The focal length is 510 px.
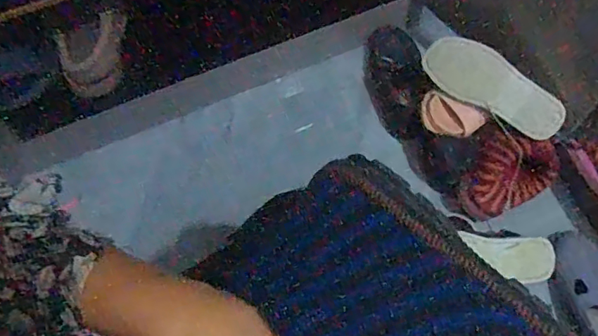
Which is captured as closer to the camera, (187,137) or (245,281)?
(245,281)

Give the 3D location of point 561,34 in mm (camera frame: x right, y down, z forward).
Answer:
(376, -192, 736)

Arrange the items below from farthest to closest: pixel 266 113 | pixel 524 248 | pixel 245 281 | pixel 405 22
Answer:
1. pixel 266 113
2. pixel 405 22
3. pixel 524 248
4. pixel 245 281

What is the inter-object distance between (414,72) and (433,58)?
1.69 inches

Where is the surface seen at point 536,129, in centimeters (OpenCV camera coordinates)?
(36.2, -5.8, 78.6)

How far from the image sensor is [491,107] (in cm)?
82.0

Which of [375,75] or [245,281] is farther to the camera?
[375,75]

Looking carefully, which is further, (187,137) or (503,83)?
(187,137)

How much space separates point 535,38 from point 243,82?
19.47 inches

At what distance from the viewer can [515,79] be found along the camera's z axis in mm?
797

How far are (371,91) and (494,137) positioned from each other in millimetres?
225

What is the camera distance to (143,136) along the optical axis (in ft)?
3.032

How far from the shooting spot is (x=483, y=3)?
0.768 metres

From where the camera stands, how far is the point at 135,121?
0.924 m

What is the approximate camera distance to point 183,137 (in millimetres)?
937

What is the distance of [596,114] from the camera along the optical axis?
75.0cm

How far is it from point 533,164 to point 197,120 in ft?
1.887

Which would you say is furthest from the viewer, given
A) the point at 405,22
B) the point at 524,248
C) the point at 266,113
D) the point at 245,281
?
the point at 266,113

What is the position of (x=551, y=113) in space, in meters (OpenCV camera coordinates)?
(0.382, -0.082, 0.776)

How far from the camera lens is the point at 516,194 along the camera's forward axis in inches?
31.40

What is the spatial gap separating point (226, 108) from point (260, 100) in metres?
0.064

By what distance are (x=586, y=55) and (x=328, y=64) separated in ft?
1.348

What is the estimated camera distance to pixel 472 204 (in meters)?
0.805
